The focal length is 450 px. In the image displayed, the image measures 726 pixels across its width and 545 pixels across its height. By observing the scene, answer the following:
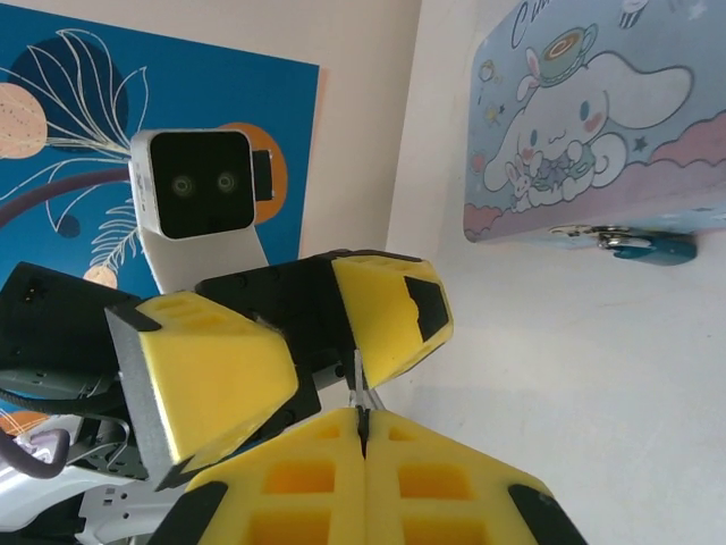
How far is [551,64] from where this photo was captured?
0.209m

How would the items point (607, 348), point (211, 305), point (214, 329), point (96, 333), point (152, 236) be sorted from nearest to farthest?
point (214, 329), point (211, 305), point (152, 236), point (96, 333), point (607, 348)

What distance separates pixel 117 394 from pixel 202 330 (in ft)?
0.507

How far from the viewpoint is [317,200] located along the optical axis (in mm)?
742

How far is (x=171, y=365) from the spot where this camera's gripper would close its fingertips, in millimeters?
51

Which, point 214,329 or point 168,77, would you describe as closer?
point 214,329

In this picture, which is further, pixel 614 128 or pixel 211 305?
pixel 614 128

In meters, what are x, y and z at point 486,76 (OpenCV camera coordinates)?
(0.077, -0.120, 0.272)

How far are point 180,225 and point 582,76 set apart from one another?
17.8 cm

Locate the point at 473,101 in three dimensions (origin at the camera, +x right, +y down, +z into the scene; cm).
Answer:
(7.2, -11.0, 28.5)

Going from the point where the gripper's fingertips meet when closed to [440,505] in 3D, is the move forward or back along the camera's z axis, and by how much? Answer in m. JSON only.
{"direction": "back", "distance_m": 0.035}

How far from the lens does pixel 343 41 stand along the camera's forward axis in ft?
2.304

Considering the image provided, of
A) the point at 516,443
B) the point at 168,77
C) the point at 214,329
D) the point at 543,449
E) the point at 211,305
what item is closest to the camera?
the point at 214,329

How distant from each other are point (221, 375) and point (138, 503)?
1.349 feet

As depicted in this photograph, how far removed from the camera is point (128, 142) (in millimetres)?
669

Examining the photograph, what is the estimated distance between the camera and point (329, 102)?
71.6 centimetres

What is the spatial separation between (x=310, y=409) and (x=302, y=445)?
12.4 centimetres

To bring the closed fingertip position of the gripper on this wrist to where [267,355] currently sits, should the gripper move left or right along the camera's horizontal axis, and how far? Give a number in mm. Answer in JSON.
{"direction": "left", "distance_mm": 24}

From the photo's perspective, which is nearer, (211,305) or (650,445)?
(211,305)

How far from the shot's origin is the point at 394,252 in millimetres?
665

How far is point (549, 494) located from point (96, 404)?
0.233m

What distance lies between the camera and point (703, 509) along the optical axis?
196 mm

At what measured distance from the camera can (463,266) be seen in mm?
443

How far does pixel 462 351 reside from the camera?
0.427 m

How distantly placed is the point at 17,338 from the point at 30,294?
2.0cm

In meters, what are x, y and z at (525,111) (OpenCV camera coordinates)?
(0.084, -0.082, 0.227)

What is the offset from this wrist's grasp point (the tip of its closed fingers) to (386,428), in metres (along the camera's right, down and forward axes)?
(0.003, -0.005, -0.013)
